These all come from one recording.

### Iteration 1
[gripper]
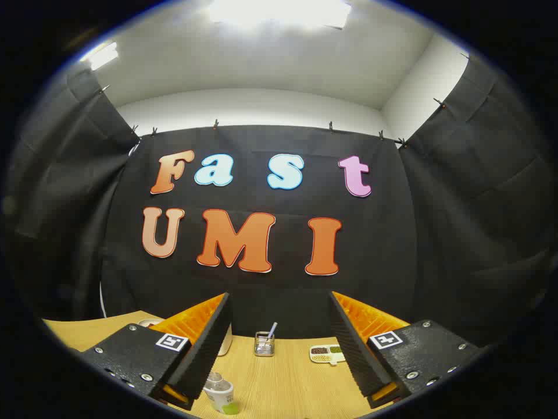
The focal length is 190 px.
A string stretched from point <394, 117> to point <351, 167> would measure 1596 millimeters.
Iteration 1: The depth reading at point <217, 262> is 785 millimeters.

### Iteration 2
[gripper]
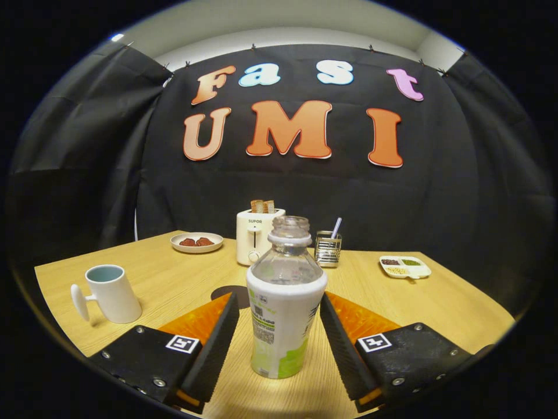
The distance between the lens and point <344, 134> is 665 millimeters.
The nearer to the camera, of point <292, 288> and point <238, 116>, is point <292, 288>.
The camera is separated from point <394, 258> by 505 millimeters.
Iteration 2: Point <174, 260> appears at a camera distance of 481 millimeters.

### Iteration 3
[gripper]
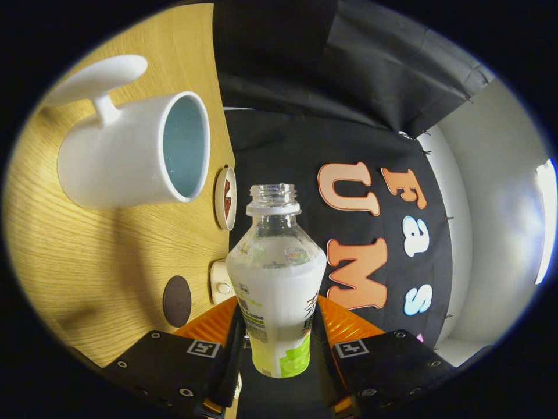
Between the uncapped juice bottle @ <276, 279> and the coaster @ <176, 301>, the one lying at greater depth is the coaster.
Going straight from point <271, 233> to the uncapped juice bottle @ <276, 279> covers 27 millimeters.

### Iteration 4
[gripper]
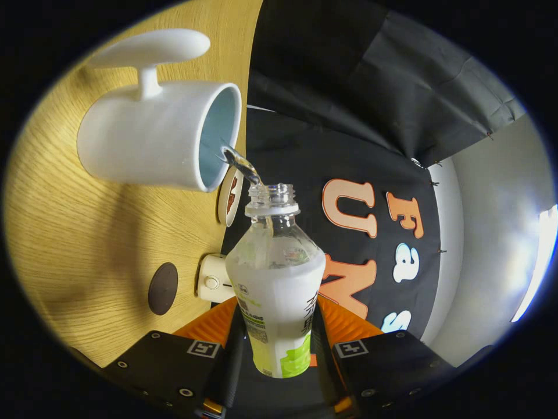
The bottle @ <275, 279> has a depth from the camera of 81 millimeters.

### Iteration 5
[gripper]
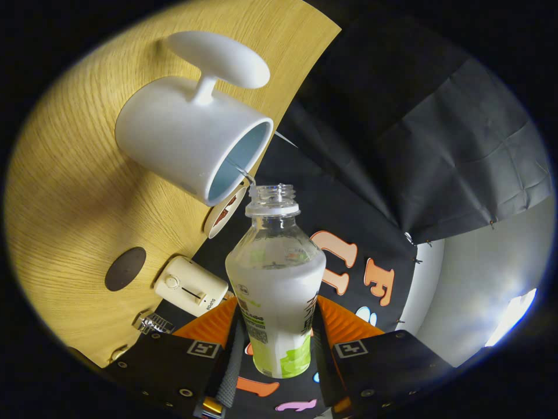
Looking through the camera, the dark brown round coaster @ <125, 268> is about 188 millimeters away.
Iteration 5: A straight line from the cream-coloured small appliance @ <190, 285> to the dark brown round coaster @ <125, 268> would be 170 millimeters long.
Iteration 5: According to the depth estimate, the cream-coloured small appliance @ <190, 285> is 331 millimeters from the camera.
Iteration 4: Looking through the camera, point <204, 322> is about 89 millimeters away.
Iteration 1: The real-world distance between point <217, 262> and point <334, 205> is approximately 627 millimeters.
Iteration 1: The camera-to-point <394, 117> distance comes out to 1745 millimeters.
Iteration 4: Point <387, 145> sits 982 millimeters from the camera.
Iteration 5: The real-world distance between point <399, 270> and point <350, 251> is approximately 528 millimeters.
